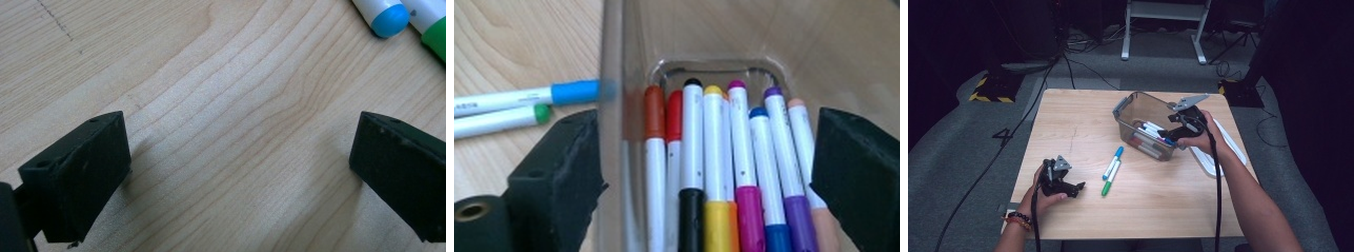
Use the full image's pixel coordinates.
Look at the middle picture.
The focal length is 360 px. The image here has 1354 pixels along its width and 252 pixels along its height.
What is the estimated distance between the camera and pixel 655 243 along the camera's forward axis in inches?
9.13

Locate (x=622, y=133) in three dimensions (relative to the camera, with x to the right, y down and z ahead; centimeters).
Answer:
(-2.2, 0.3, 14.3)

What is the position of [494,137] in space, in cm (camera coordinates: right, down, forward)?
(-13.9, 0.9, 27.1)

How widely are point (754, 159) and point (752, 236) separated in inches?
2.20

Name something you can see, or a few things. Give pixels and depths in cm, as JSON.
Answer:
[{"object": "blue marker", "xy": [509, 99], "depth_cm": 26.9}]

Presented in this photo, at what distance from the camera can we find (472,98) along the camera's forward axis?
26.8 centimetres

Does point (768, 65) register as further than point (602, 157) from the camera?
Yes

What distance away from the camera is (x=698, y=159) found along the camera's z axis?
238 millimetres

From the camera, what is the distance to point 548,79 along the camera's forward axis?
296 millimetres

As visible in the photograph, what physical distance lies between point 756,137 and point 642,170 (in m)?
0.09

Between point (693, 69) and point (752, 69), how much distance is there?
0.173 feet

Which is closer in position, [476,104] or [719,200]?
[719,200]

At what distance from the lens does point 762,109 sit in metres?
0.28

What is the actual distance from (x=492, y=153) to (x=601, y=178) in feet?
0.67

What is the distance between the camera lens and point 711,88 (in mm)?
268

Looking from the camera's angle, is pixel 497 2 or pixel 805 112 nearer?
pixel 805 112

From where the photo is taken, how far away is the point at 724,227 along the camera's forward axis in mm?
221

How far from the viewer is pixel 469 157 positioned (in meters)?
0.26
